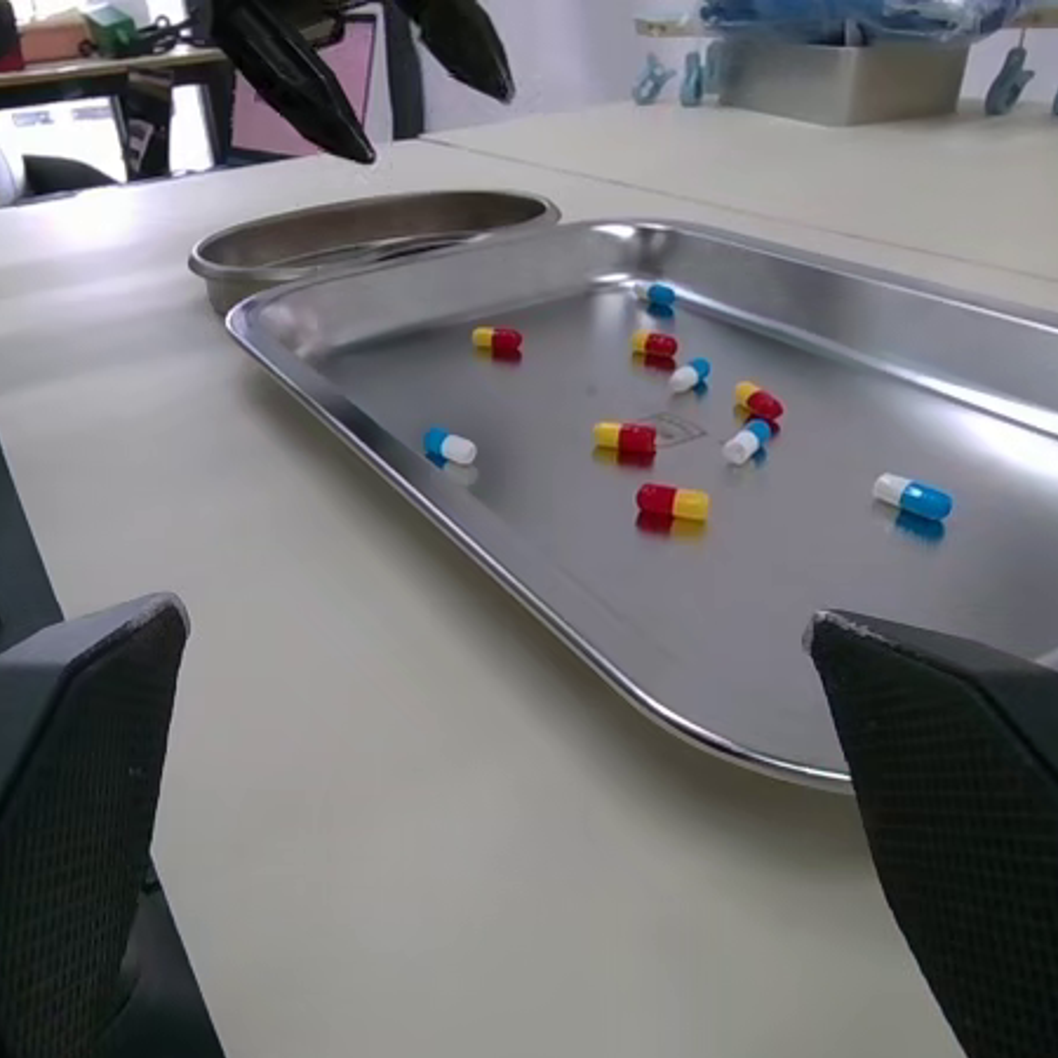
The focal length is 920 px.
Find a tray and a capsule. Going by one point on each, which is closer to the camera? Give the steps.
Tray: pixel (1038, 417), depth ~ 26.4 cm
Capsule: pixel (896, 492), depth ~ 23.1 cm
Compare the depths: 23.1 < 26.4
Answer: capsule
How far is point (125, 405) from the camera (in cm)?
33.9
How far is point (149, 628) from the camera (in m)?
0.091
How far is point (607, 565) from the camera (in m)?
0.224
